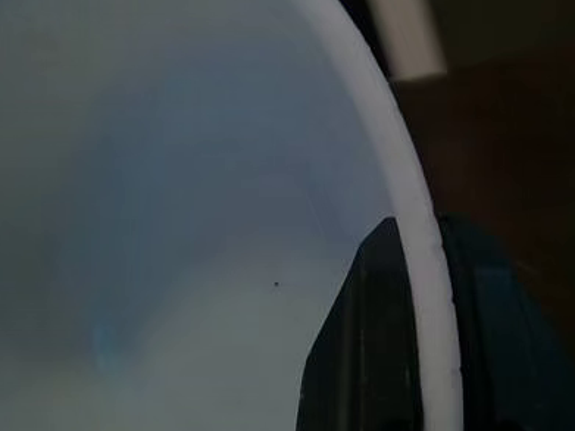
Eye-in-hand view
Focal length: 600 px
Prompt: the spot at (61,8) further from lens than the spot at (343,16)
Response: yes

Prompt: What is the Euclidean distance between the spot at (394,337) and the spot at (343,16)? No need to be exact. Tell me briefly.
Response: ~39 mm

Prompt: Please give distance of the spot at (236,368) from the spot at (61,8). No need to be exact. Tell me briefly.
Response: About 84 mm, straight-line.

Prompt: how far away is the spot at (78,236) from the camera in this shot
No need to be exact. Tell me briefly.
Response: Somewhere near 160 mm.

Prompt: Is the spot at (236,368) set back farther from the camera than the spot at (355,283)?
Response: yes

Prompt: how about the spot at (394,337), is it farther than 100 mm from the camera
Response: no

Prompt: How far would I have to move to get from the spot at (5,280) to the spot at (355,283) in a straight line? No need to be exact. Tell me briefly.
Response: It comes to 122 mm.

